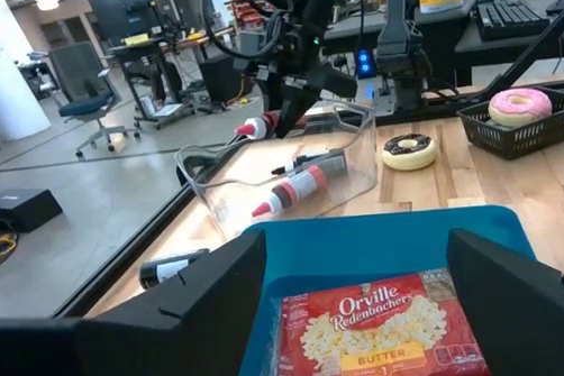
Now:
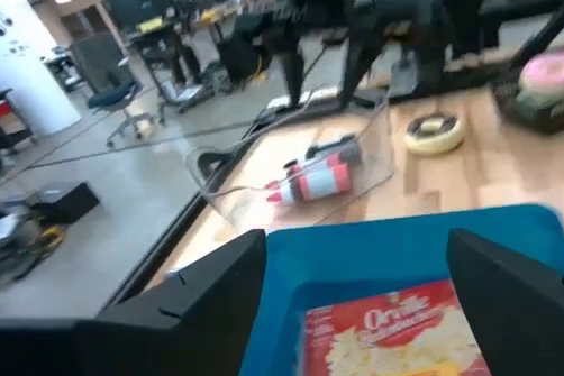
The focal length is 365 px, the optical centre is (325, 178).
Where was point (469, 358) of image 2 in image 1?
[433, 339]
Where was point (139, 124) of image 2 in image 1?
[113, 136]
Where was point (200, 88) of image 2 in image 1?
[180, 105]
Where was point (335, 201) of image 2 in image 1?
[318, 207]
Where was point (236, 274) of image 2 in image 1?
on the gripper
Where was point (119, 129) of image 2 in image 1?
[91, 140]
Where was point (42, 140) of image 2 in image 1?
[4, 145]
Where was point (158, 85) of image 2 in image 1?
[137, 100]
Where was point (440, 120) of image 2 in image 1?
[416, 140]
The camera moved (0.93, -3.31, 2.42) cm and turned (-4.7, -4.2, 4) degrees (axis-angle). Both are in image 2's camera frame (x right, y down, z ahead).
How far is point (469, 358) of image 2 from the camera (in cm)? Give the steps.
Same point in image 1: (433, 339)
Lens distortion: small
Corrected for the turn = (433, 339) rotated by (4.7, 4.2, -4) degrees = (469, 299)
Disparity in y = 299 - 358 = -59 px
Pixels from centre = 299 - 178 = 121 px
Depth = (focal length * move down - pixels from centre * move ahead) / disparity = (365 * (-3.31) - 121 * 2.42) / (-59) = (-1208.15 - 292.82) / (-59) = -1500.97 / (-59) = 25.4 cm
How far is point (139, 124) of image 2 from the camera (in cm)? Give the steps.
Same point in image 1: (113, 136)
Lens distortion: small
Corrected for the turn = (113, 136) rotated by (4.7, 4.2, -4) degrees = (142, 121)
Disparity in x = 142 - 139 = 3 px, too small to triangulate
Depth by eye: about 436.7 cm
